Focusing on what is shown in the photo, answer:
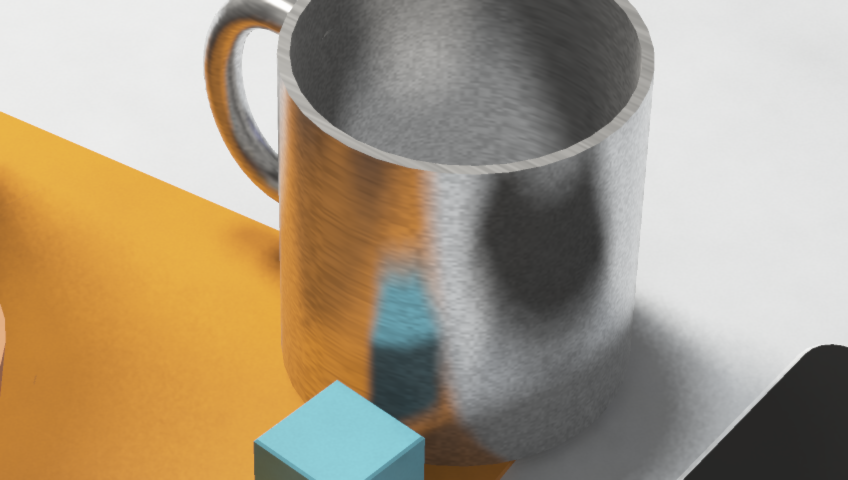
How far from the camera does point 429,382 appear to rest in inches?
29.88

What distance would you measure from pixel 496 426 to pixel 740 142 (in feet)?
0.480

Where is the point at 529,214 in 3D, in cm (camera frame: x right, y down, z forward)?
(2.4, -0.6, 72.6)

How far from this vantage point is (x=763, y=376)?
0.806 meters

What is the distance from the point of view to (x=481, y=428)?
2.523 feet

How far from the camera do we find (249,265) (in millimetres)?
831

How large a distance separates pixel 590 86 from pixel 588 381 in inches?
2.91

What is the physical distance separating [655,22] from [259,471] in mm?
230

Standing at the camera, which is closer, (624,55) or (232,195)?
(624,55)

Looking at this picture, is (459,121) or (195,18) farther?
(195,18)

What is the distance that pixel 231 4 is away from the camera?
78.9 cm

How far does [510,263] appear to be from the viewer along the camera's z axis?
2.409ft

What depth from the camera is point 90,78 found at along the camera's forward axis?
89.1cm

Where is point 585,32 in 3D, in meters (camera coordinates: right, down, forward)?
(0.040, -0.051, 0.780)

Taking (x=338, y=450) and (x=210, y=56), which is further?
(x=210, y=56)

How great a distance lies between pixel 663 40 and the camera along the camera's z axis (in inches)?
35.78

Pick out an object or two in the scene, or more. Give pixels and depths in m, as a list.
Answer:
- mug [451, 253]: 0.731 m

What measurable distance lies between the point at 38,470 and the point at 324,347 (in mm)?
76
